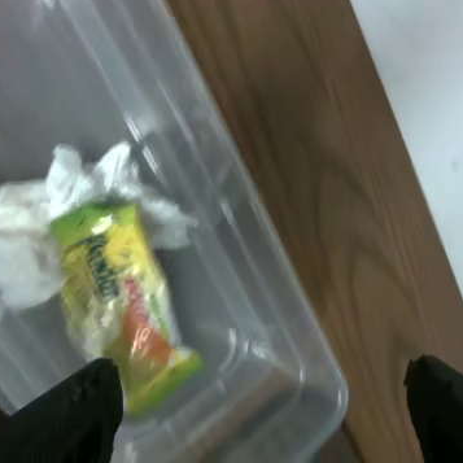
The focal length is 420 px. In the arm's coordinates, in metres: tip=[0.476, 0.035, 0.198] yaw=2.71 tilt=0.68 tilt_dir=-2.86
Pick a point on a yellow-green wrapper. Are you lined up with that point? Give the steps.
Yellow-green wrapper: pixel (116, 301)
Going straight down, the gripper lands at: (103, 281)
Gap right in the image ≈ 0.007 m
Gap up in the image ≈ -0.013 m
Image right, in the arm's axes = (cos(yaw), sin(yaw)) = (cos(2.71), sin(2.71)) = (-0.908, 0.418)
Image up, in the arm's axes = (-sin(yaw), cos(yaw)) = (-0.418, -0.908)
Move = gap right × image right + gap up × image up = 0.007 × (-0.908, 0.418) + (-0.013) × (-0.418, -0.908) = (-0.001, 0.015) m
Goal = tip + move = (0.476, 0.035) + (-0.001, 0.015) = (0.475, 0.050) m
Length of the move = √((-0.001)² + 0.015²) = 0.015 m
Lined up (within 0.02 m)? 0.015 < 0.02, so yes
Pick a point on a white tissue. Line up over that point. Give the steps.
White tissue: pixel (12, 230)
Going straight down, the gripper lands at: (103, 281)
Gap right in the image ≈ -0.045 m
Gap up in the image ≈ 0.029 m
Image right, in the arm's axes = (cos(yaw), sin(yaw)) = (cos(2.71), sin(2.71)) = (-0.908, 0.418)
Image up, in the arm's axes = (-sin(yaw), cos(yaw)) = (-0.418, -0.908)
Move = gap right × image right + gap up × image up = -0.045 × (-0.908, 0.418) + 0.029 × (-0.418, -0.908) = (0.029, -0.045) m
Goal = tip + move = (0.476, 0.035) + (0.029, -0.045) = (0.505, -0.010) m
Length of the move = √(0.029² + (-0.045)²) = 0.054 m
Lined up before the move (within 0.02 m)? 0.054 ≥ 0.02, so no
